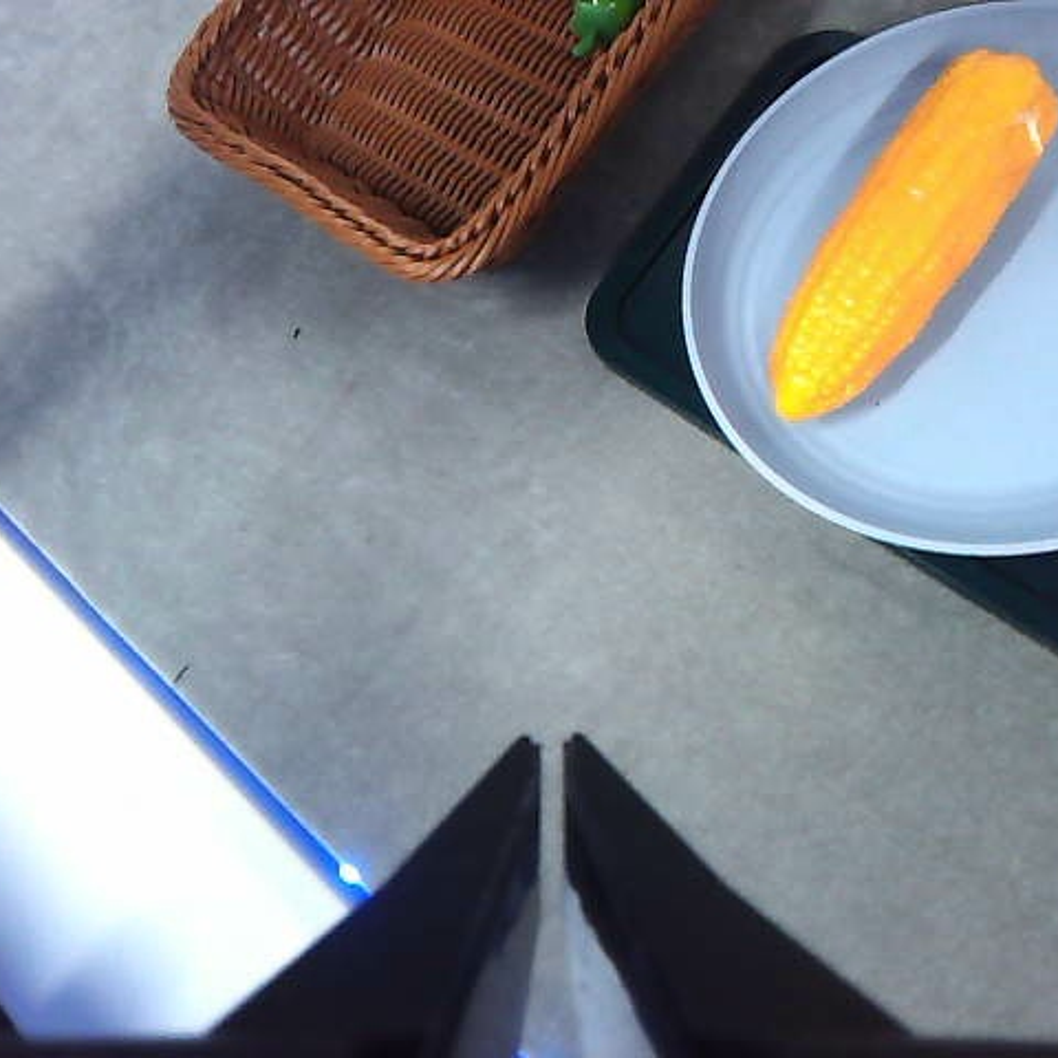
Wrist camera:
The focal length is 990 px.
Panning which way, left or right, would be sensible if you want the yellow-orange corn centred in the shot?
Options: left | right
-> right
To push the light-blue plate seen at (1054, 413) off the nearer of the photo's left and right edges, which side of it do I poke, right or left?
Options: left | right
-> left
